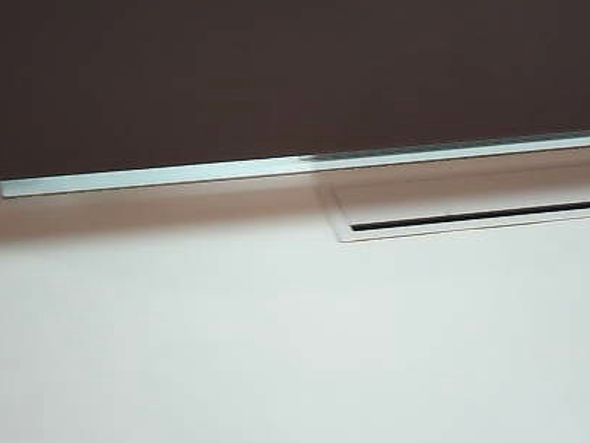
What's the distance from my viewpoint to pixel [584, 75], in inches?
25.5
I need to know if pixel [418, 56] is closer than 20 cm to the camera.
no
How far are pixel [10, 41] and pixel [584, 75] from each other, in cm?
52.8
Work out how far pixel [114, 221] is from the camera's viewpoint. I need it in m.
0.577
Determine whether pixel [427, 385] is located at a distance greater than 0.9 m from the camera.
no
